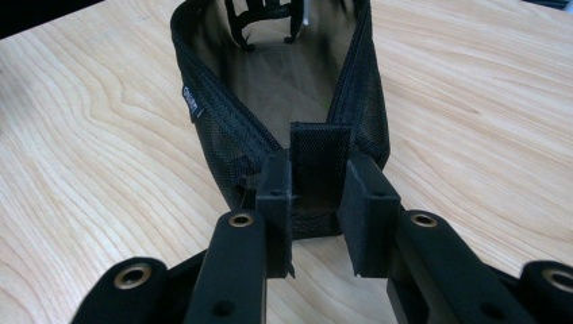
- the point at (429, 188) distance to camera: 17.1 cm.
- the point at (373, 292) depth value: 13.8 cm.
- depth reading for the point at (541, 208): 15.9 cm.
- the point at (154, 177) depth (from camera): 18.7 cm.
- viewer distance to the point at (443, 124): 20.1 cm.
